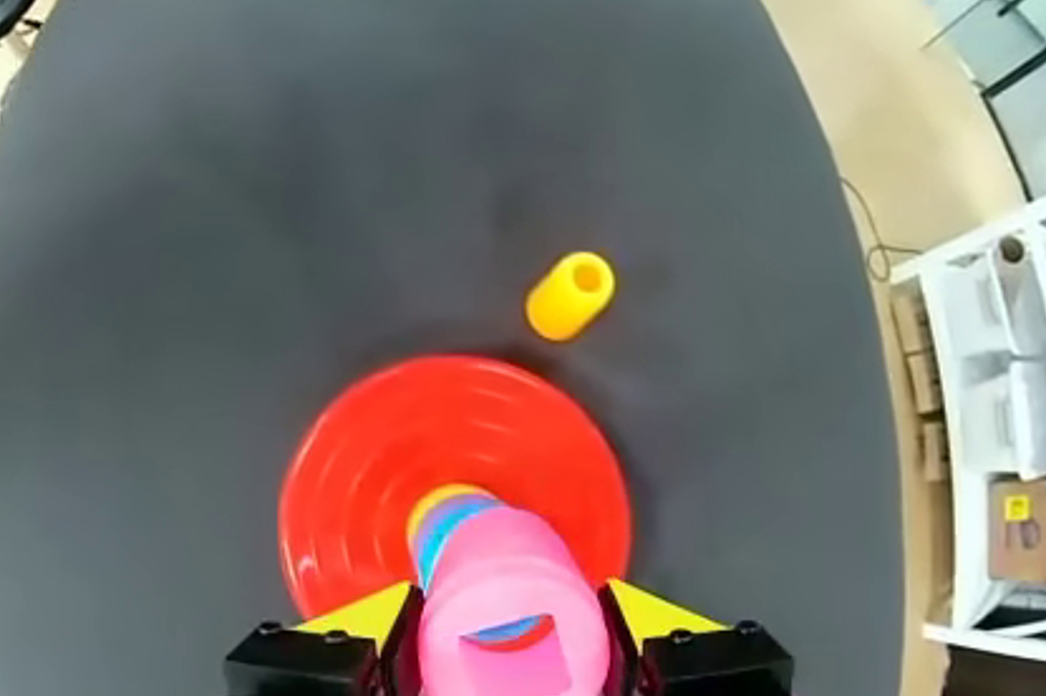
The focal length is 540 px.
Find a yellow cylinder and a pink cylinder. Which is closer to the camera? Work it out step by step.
Yellow cylinder: at (573, 293), depth ~ 23.3 cm
Pink cylinder: at (540, 667), depth ~ 8.3 cm
Compare the depths: 8.3 < 23.3
Closer: pink cylinder
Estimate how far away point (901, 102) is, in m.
1.548
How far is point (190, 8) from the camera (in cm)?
25.9
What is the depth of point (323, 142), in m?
0.271
